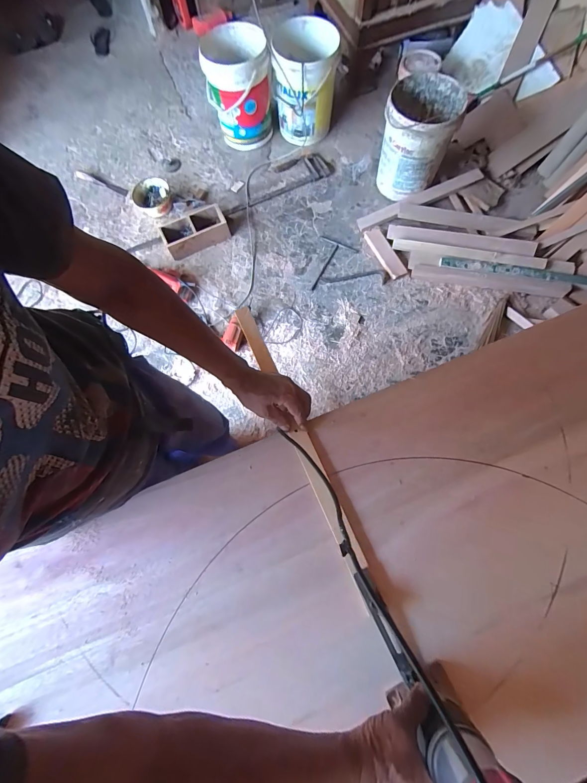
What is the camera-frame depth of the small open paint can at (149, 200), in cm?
160.6
